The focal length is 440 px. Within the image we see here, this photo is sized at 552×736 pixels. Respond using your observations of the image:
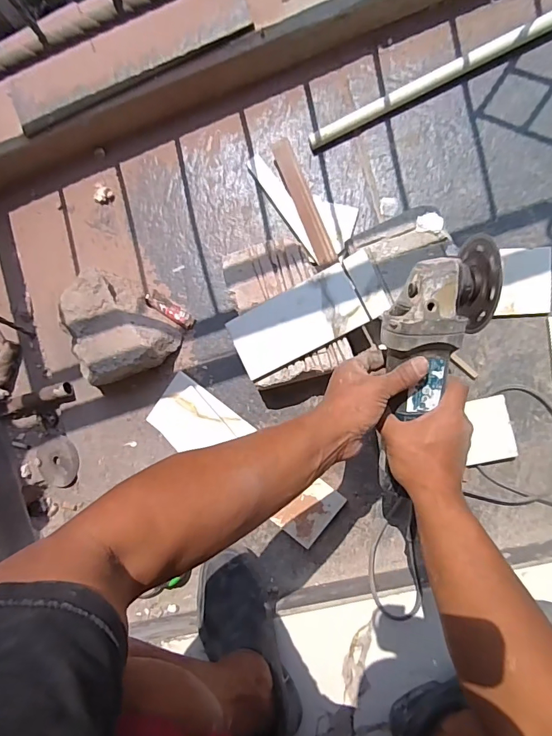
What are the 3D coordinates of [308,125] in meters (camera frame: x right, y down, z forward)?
(0.048, -0.363, 0.731)

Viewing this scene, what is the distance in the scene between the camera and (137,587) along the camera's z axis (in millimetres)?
295

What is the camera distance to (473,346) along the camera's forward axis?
2.218ft

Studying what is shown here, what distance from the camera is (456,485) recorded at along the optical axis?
1.396 feet

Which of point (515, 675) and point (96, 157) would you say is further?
point (96, 157)

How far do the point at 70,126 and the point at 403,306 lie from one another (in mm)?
609

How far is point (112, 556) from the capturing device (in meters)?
0.28

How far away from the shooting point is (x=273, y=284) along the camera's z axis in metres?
0.64

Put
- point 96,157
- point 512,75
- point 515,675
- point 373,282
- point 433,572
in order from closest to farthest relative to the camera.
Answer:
point 515,675 < point 433,572 < point 373,282 < point 512,75 < point 96,157

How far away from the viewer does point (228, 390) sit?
72.2 cm

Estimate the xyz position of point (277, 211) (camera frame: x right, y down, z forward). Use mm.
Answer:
(0, -237, 726)

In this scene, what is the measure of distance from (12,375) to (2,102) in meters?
0.43

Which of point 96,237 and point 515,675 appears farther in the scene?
point 96,237

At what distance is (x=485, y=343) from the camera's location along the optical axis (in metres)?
0.67

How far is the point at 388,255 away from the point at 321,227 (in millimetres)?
126

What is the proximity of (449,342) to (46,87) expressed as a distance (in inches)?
27.27

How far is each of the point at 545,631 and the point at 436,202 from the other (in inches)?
22.71

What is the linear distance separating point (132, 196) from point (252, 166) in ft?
0.67

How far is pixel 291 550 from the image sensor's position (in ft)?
2.24

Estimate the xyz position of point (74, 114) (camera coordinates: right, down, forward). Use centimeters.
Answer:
(-30.9, -37.8, 71.7)

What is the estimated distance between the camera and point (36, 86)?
700mm

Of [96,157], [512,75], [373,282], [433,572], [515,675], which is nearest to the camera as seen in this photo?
[515,675]

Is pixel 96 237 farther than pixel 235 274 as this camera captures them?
Yes
